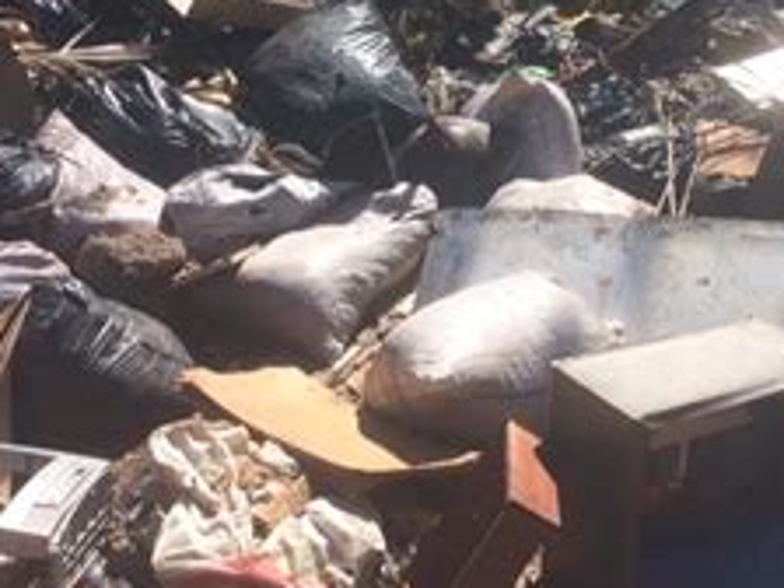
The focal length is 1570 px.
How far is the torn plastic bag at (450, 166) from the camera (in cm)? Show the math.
Endpoints: (397, 160), (492, 160)
Real size ≈ 25.5 cm
Size in pixels = 492 − 397 = 95 px
Distance = focal length × real size ÷ size in pixels = 1570 × 25.5 ÷ 95 = 421.4 cm
